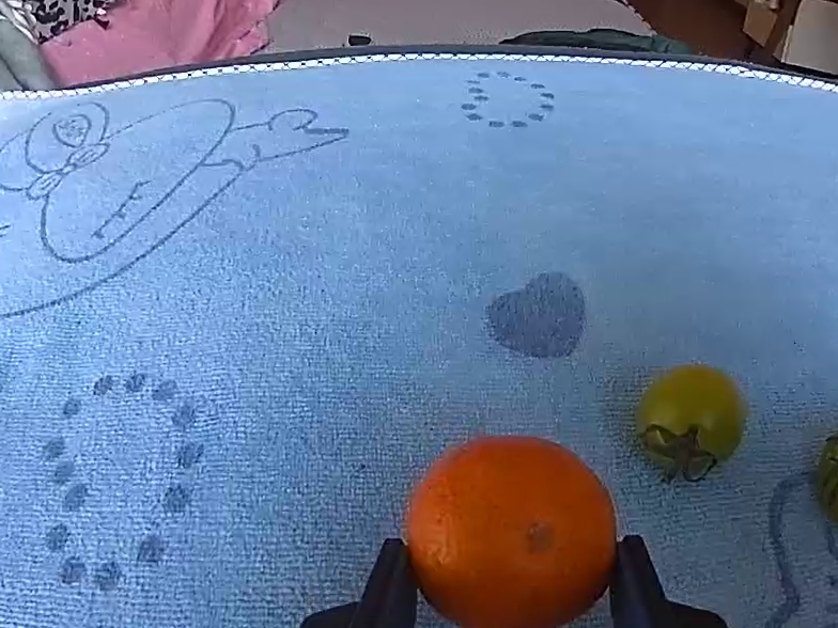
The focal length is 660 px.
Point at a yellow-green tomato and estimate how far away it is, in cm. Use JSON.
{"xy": [694, 408], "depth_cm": 15.8}
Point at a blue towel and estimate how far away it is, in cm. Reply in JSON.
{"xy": [136, 379], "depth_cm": 17.1}
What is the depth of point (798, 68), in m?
2.417
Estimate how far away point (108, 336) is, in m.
0.181
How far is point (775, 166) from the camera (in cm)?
29.4
